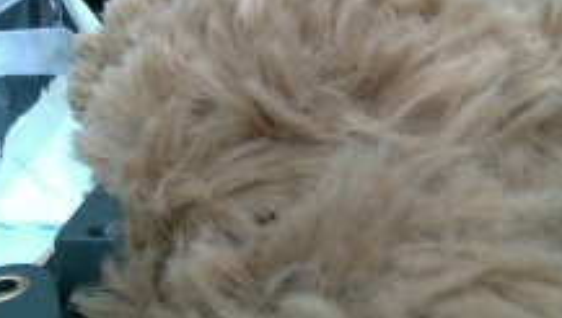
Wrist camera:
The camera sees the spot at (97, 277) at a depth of 8.4 cm.
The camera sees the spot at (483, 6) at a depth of 8.3 cm.
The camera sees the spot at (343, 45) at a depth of 8.1 cm.
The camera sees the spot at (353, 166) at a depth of 7.5 cm.
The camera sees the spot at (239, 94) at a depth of 8.3 cm.
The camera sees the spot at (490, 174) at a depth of 7.4 cm.
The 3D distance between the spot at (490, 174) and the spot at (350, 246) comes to 2.2 cm.
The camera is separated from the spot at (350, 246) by 7.1 cm.
